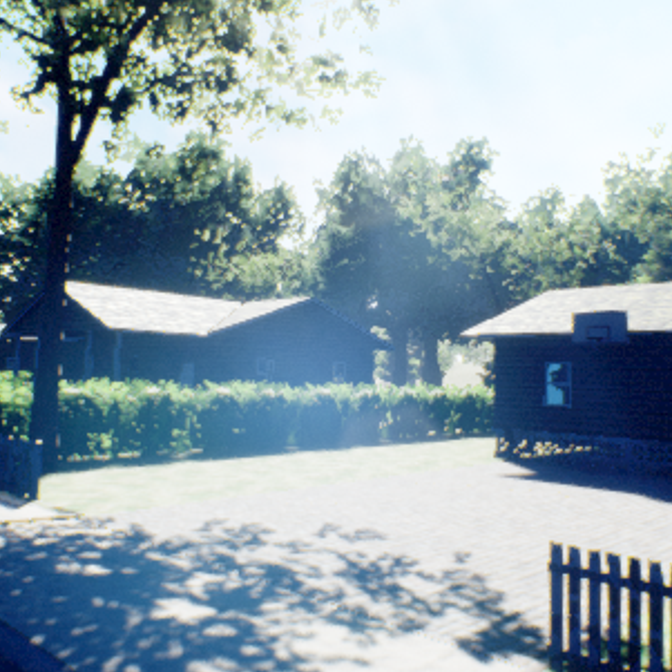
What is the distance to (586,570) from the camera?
6.85 metres

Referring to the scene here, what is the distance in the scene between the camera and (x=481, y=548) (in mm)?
12262

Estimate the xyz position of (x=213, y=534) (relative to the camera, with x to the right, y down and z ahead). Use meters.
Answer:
(-2.14, 3.51, 12.99)

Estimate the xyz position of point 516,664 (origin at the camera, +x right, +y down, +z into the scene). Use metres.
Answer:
(1.86, 3.33, 7.31)

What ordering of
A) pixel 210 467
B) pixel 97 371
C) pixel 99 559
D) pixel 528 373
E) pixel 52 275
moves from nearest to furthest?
pixel 99 559 → pixel 52 275 → pixel 210 467 → pixel 528 373 → pixel 97 371

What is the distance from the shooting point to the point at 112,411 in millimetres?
23361

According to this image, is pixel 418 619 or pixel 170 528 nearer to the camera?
pixel 418 619

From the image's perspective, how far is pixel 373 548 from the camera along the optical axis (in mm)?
12161

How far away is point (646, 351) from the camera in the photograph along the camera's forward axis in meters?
22.4

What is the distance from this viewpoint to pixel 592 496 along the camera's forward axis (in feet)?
58.3

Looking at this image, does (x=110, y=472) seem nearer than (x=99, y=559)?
No

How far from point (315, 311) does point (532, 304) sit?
12382mm

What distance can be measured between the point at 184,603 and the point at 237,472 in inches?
477

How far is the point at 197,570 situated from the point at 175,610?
194cm

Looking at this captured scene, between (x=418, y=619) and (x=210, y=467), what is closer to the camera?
(x=418, y=619)

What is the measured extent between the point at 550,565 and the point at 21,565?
24.6ft

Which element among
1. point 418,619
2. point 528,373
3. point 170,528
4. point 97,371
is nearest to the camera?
point 418,619

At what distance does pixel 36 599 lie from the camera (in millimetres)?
9086

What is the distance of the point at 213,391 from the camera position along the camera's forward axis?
2607 cm

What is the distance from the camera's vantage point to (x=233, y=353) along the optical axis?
33.3 m

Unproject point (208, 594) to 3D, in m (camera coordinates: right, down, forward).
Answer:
(-1.60, 3.30, 9.39)

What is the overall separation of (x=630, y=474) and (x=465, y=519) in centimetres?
995

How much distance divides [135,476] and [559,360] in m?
14.3
